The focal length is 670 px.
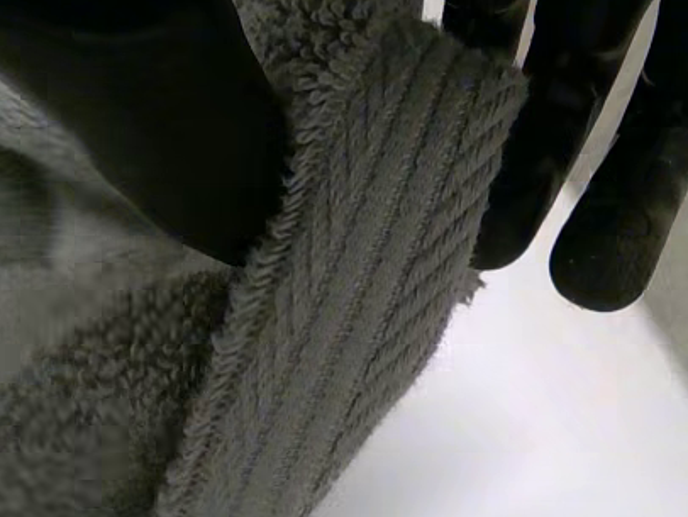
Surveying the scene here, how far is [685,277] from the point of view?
23.43 inches

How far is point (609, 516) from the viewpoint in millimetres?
445

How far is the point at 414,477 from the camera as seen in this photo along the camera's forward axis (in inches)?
15.40

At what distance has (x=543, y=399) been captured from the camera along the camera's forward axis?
47.1cm

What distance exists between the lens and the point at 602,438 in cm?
48.3

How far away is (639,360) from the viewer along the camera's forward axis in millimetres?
565

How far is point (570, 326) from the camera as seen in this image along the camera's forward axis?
0.536 meters

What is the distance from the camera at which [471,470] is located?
1.348ft

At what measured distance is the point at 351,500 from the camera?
14.44 inches
